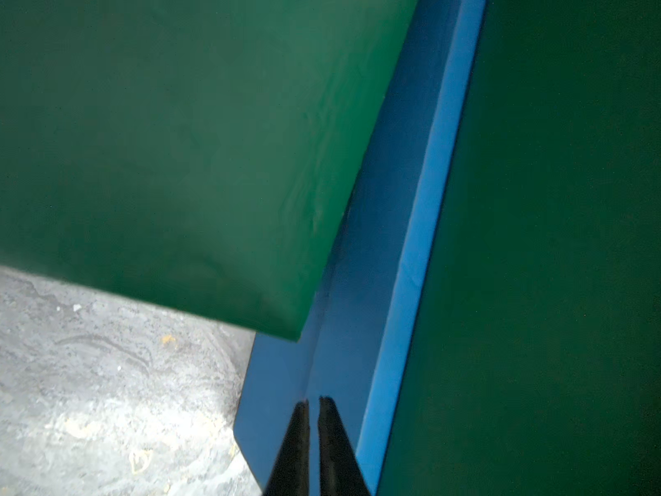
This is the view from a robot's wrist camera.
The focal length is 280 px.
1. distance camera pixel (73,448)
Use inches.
5.8 inches
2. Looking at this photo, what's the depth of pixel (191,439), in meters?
0.189 meters
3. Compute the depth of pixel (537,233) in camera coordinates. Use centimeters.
9.7 centimeters
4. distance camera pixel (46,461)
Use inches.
5.6 inches
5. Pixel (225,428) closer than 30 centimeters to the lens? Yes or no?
yes
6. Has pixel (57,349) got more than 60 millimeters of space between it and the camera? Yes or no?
yes
